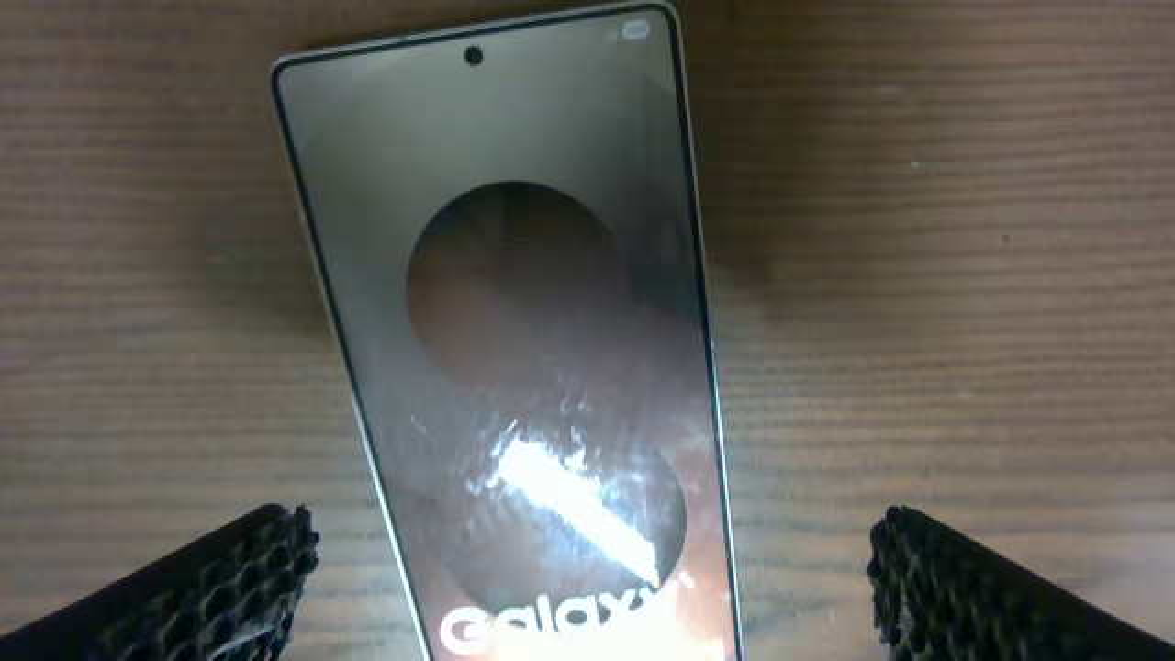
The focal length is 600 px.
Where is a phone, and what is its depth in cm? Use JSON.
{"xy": [491, 147], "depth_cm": 11.2}
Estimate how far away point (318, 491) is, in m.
0.136
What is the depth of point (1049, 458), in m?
0.150
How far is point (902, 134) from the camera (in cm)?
12.6
